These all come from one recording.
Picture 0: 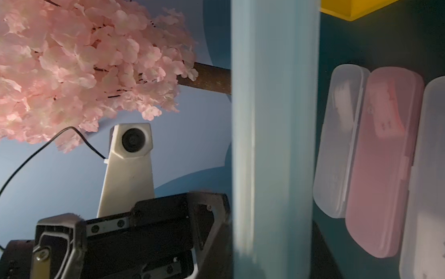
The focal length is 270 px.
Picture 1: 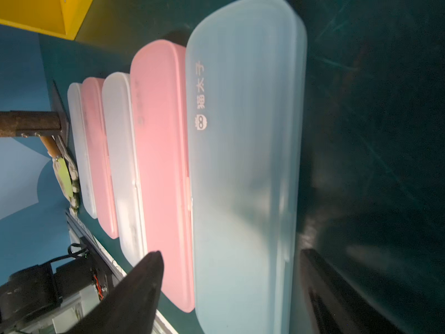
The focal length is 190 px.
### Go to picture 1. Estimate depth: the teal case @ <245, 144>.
Somewhere near 0.099m.

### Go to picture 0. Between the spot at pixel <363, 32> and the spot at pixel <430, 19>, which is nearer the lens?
I'd say the spot at pixel <430, 19>.

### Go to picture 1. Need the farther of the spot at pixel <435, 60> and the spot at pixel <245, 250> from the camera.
The spot at pixel <245, 250>, it's more distant.

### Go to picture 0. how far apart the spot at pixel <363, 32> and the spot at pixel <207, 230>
I'd say 0.348m.

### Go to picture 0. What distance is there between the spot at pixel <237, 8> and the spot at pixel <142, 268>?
Best guess: 0.237m.

